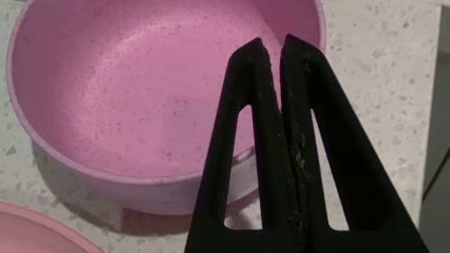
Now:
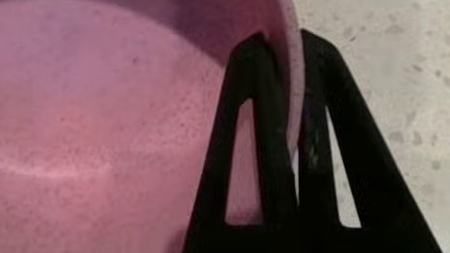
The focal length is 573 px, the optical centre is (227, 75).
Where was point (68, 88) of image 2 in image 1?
[91, 128]
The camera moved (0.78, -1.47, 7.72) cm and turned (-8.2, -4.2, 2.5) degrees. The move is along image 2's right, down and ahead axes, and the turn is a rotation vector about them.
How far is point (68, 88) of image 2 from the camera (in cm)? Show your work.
In image 1: (91, 128)
Lens distortion: small
With the camera's turn undone = (91, 128) rotated by (8.2, 4.2, -2.5) degrees = (136, 51)
Parallax in x = 136 − 68 = 68 px
Pixels from centre = 136 − 227 = -91 px
Depth = (focal length × move right − pixels from centre × move ahead) / parallax = (573 × 0.78 − (-91) × 7.72) / 68 = (446.94 − (-702.52)) / 68 = 1149.46 / 68 = 16.9 cm
